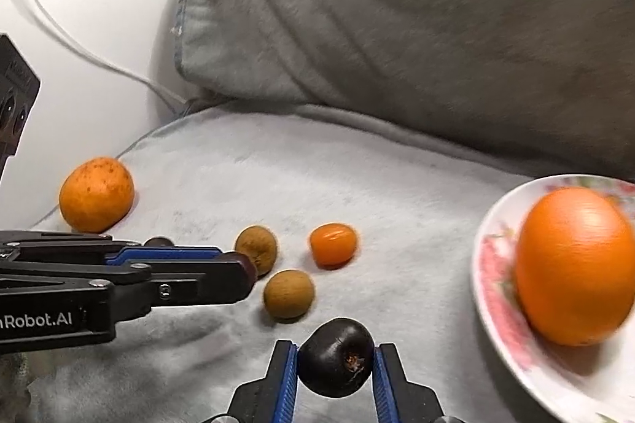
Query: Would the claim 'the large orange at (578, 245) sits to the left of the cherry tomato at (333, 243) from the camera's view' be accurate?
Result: no
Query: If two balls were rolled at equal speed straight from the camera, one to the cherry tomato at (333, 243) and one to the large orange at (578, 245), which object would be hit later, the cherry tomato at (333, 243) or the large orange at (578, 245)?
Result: the cherry tomato
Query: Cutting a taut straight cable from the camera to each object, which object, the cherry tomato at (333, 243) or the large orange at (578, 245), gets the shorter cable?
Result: the large orange
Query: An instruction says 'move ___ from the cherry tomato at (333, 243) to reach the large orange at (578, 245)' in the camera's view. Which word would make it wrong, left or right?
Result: left
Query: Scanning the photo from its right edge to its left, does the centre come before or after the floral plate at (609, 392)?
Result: after
